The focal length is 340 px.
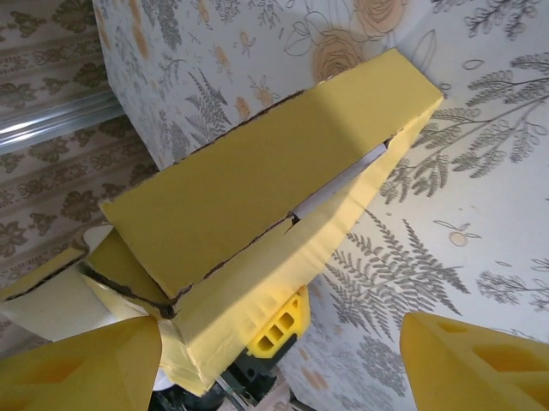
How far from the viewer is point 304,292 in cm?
26.7

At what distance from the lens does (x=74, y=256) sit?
82 millimetres

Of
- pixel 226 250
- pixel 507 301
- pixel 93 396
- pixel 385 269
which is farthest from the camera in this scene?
pixel 385 269

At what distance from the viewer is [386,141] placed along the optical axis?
0.389 feet

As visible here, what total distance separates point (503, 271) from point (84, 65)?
715 millimetres

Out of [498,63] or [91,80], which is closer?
[498,63]

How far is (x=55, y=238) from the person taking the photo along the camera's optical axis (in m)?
0.622

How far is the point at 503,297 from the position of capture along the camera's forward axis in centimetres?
15.7

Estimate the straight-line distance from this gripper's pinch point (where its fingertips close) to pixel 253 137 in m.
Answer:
0.058

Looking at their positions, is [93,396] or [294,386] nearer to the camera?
[93,396]

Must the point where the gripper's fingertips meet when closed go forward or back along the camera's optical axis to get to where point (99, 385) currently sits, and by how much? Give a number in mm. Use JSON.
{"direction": "back", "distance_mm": 29}

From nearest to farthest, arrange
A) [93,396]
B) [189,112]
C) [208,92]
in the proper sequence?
[93,396] → [208,92] → [189,112]

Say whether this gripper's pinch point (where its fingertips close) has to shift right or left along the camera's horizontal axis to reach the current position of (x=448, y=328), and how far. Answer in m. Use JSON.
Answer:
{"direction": "right", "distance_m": 0.040}

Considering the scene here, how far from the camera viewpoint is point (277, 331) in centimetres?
25.6

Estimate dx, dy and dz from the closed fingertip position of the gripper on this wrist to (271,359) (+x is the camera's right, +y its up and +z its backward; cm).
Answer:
(-0.5, -8.0, -15.7)

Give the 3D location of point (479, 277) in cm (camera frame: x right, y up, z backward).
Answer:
(10.0, -3.6, -16.3)

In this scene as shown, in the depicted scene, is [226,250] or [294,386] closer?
[226,250]

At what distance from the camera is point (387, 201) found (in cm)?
19.1

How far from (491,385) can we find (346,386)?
36.2cm

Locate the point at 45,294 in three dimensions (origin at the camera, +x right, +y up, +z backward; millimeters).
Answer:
(-58, -23, -83)

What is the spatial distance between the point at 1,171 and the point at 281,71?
67.0 cm

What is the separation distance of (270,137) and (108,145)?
708 mm

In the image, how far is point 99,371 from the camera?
6.5cm

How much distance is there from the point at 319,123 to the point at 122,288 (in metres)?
0.077

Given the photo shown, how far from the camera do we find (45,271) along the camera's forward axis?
8.0 cm

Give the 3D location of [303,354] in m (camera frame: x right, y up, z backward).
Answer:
(0.035, -0.199, -0.445)

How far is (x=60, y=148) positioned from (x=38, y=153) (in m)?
0.040
